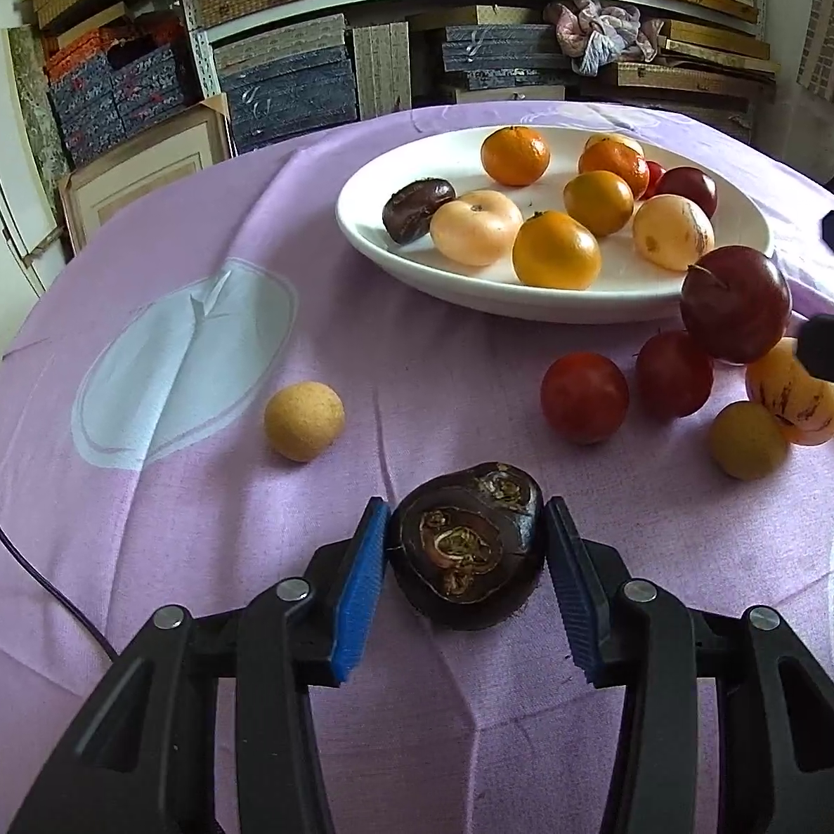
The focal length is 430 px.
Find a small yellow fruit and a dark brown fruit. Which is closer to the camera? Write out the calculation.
Small yellow fruit: at (303, 421), depth ≈ 13.8 cm
Dark brown fruit: at (466, 543), depth ≈ 10.4 cm
Depths: 10.4 < 13.8
Closer: dark brown fruit
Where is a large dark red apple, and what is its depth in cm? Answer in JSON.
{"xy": [735, 304], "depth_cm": 11.6}
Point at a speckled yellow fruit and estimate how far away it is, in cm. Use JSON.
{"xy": [797, 399], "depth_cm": 11.6}
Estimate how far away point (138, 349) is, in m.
0.207
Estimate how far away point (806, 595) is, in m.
0.102
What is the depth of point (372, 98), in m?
1.044
